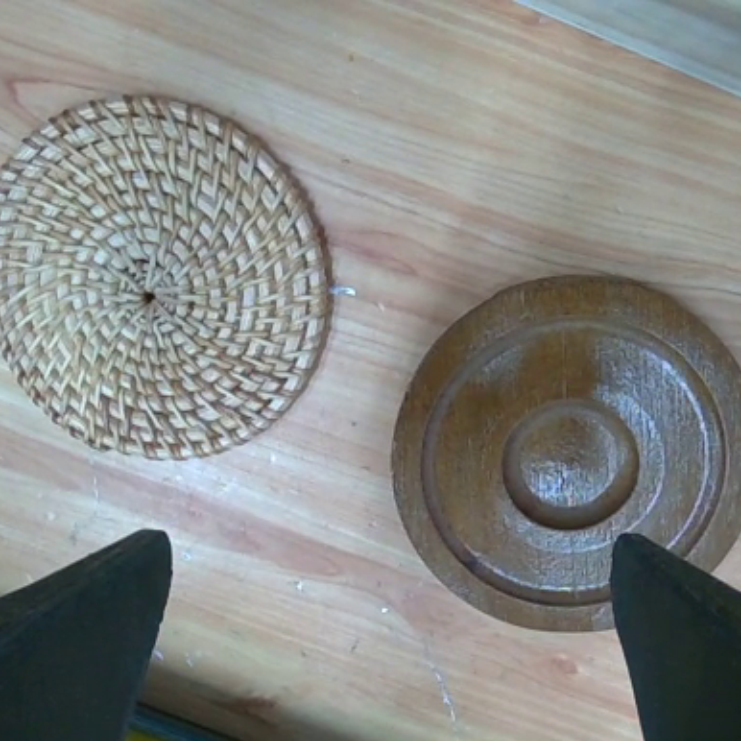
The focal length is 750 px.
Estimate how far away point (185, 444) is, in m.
0.24
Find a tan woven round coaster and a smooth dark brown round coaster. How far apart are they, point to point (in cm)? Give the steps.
Tan woven round coaster: pixel (158, 286), depth ≈ 22.6 cm
Smooth dark brown round coaster: pixel (580, 413), depth ≈ 22.5 cm
Offset in the image plane ≈ 13.4 cm
Depth offset = 22.6 − 22.5 = 0.1 cm
Distance = √(offset in the image plane² + depth offset²) = √(13.4² + 0.1²) = 13.4 cm
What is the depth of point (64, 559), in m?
0.26
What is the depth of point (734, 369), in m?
0.21
